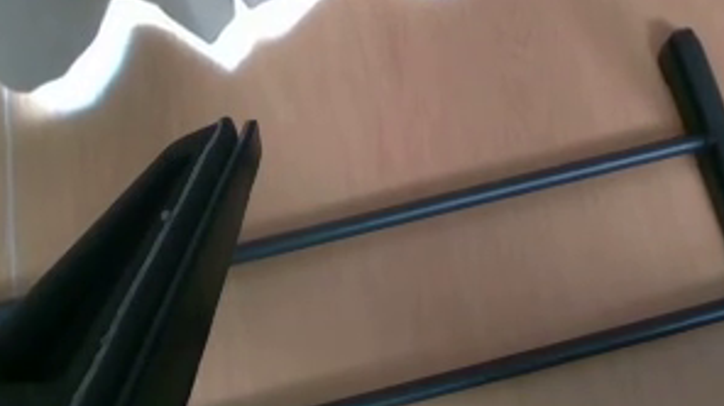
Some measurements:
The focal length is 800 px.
point (478, 226) depth estimate:
77.1 cm
measured depth of point (439, 355):
73.4 cm
point (385, 111) camera depth:
83.0 cm
